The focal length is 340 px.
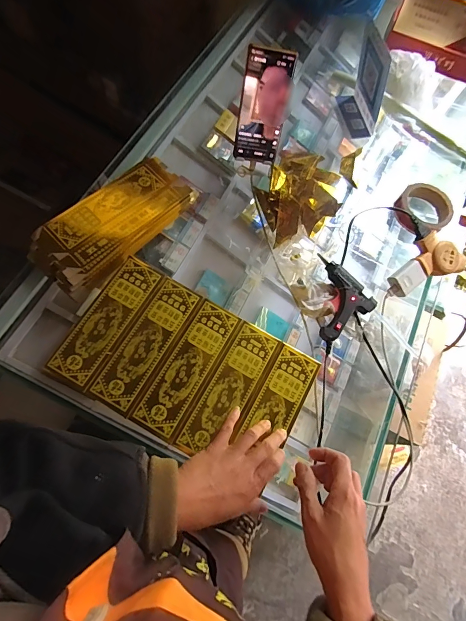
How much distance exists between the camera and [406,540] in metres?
1.19

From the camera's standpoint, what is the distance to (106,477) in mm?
309

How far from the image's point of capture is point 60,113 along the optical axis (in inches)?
53.35

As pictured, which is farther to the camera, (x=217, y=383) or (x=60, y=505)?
(x=217, y=383)

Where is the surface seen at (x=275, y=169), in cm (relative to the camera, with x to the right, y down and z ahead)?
(7.5, -24.8, 60.6)

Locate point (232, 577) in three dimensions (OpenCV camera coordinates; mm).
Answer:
(-1, 483, 623)

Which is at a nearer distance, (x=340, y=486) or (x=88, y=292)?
(x=340, y=486)

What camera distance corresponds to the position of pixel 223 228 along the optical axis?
68.8 cm

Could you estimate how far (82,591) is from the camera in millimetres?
236

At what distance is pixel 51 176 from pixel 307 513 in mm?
1576

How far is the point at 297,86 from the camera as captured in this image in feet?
2.74

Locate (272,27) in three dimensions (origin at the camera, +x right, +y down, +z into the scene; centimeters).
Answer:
(9.6, -68.4, 83.2)

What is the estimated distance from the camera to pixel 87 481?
0.981 feet

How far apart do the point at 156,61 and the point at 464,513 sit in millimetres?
1859

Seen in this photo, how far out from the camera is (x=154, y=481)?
0.34m

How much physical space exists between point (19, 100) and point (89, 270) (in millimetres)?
1375

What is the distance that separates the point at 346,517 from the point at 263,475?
0.09 metres

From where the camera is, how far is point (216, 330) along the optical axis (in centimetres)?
49.1

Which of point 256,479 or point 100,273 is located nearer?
point 256,479

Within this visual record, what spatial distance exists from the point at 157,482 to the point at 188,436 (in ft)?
0.36

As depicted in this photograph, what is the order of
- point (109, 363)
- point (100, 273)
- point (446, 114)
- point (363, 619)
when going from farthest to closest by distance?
point (446, 114)
point (100, 273)
point (109, 363)
point (363, 619)

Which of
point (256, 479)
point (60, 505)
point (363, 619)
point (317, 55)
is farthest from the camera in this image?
point (317, 55)

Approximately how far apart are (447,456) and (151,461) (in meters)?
1.35
